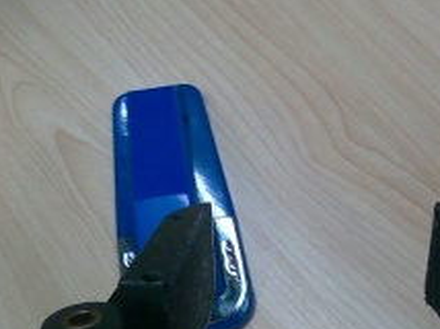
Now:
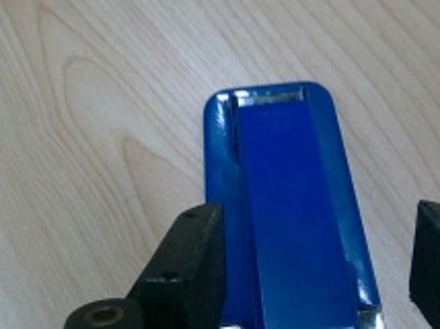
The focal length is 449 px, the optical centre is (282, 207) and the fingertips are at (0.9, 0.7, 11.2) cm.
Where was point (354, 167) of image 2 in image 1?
[220, 138]
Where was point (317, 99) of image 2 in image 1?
[189, 95]
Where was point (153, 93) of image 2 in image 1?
[78, 101]
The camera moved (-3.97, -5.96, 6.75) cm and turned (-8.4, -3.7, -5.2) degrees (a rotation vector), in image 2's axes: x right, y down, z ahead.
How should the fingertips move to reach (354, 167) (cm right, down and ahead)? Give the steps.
Same point in image 1: (220, 138)
Lens distortion: small
With the camera's turn undone = (220, 138) rotated by (8.4, 3.7, 5.2) degrees = (257, 65)
Shift in y = 65 - 167 = -102 px
Pixels from centre = 65 - 207 = -142 px
Depth = (focal length * move down - pixels from centre * move ahead) / shift = (449 * (-5.96) - (-142) * 6.75) / (-102) = (-2676.04 - (-958.5)) / (-102) = -1717.54 / (-102) = 16.8 cm
Right of the camera = (x - centre x) * depth / focal length = (354 - 282) * 16.8 / 449 = 2.7 cm
Down from the camera = (y - centre y) * depth / focal length = (167 - 207) * 16.8 / 449 = -1.5 cm
From the fingertips = (right, down, depth) - fingertips = (2.7, -1.5, 16.8) - (0.9, 0.7, 11.2) = (1.8, -2.2, 5.6) cm
Between the fingers? no
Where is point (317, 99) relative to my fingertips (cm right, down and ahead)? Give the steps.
Same point in image 1: (189, 95)
Lens distortion: small
With the camera's turn undone = (189, 95) rotated by (8.4, 3.7, 5.2) degrees = (229, 16)
Shift in x = 229 - 317 = -88 px
Pixels from centre = 229 - 282 = -53 px
Depth = (focal length * move right - pixels from centre * move ahead) / shift = (449 * (-3.97) - (-53) * 6.75) / (-88) = (-1782.53 - (-357.75)) / (-88) = -1424.78 / (-88) = 16.2 cm
Right of the camera = (x - centre x) * depth / focal length = (317 - 282) * 16.2 / 449 = 1.3 cm
Down from the camera = (y - centre y) * depth / focal length = (99 - 207) * 16.2 / 449 = -3.9 cm
From the fingertips = (right, down, depth) - fingertips = (1.3, -3.9, 16.2) - (0.9, 0.7, 11.2) = (0.4, -4.6, 5.0) cm
Between the fingers? no
